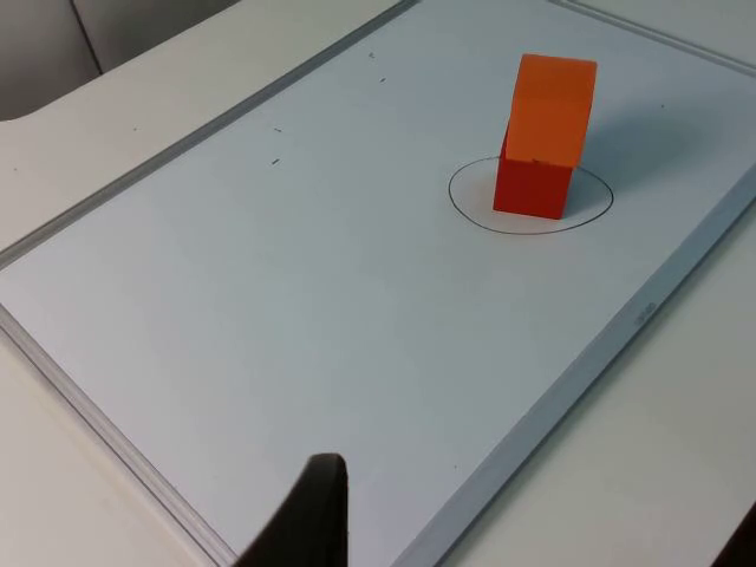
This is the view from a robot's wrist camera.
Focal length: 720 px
| the orange cube at <554, 103> actual length | 11.1 cm |
| d(the orange cube at <554, 103>, the red cube at <532, 189>) | 7.1 cm |
| the orange cube at <554, 103> grip opening | 5.2 cm |
| the red cube at <532, 189> camera range | 51.4 cm |
| the orange cube at <554, 103> distance from lens | 46.0 cm |
